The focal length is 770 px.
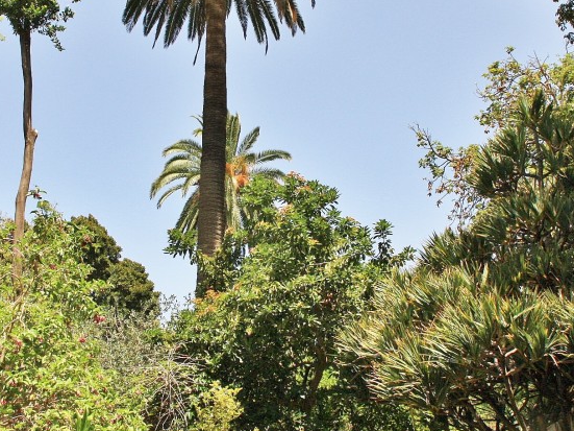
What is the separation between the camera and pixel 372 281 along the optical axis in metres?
13.4

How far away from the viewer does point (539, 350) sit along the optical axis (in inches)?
362

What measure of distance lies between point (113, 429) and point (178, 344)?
12.0 feet

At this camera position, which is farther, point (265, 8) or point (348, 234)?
point (265, 8)

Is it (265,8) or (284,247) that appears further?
(265,8)

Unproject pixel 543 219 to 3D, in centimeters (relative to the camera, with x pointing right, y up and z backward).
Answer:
(366, -5, -1118)

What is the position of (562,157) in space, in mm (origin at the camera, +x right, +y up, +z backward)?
(4239, 909, -12003)

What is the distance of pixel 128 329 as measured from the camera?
1291 cm

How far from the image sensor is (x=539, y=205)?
11158mm

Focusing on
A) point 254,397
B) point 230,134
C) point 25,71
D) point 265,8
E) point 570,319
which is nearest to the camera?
point 570,319

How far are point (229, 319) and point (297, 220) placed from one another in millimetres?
2081

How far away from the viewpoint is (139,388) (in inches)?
413

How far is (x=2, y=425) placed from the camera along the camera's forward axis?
8.76 meters

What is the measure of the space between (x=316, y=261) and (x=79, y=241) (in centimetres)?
470

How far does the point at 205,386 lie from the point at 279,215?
10.8 feet

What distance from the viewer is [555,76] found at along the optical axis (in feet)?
64.5

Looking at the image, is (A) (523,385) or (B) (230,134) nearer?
(A) (523,385)

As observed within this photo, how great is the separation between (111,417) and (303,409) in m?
4.69

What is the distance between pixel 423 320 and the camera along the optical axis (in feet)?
35.2

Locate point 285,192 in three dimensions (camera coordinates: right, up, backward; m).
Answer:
(-0.02, 0.43, -14.42)

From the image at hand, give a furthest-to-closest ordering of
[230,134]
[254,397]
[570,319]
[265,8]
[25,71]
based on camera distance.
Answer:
1. [230,134]
2. [265,8]
3. [25,71]
4. [254,397]
5. [570,319]

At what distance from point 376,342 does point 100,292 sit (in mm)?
4086

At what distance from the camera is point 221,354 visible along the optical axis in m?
13.0
